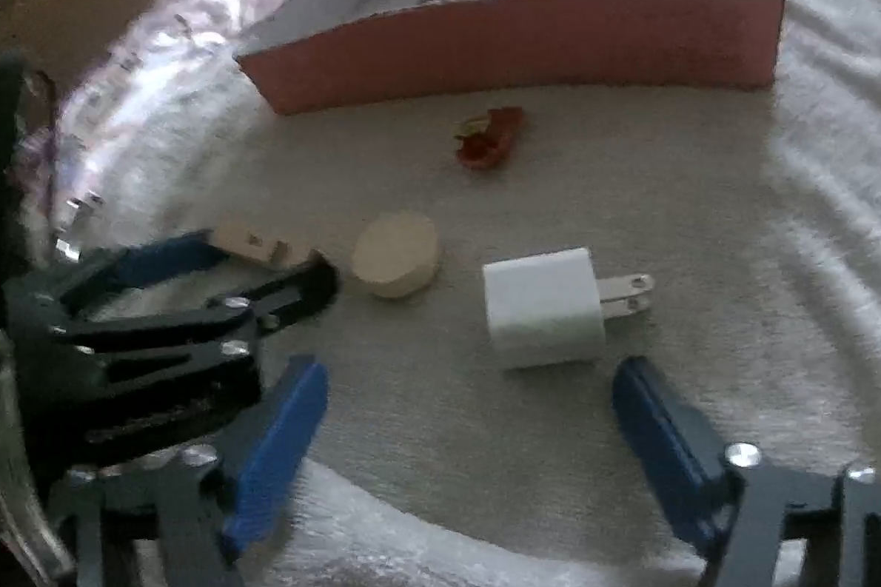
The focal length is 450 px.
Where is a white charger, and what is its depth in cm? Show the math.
Location: (546, 306)
Endpoints: (563, 250), (577, 361)
Span in the image = √((577 - 563)² + (361 - 250)²) = 112 px
Physical span ≈ 2.9 cm
Distance from the camera = focal length × physical span / span in the image = 450 × 2.9 / 112 = 11.7 cm
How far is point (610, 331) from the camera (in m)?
0.123
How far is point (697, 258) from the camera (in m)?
0.127
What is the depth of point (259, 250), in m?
0.176
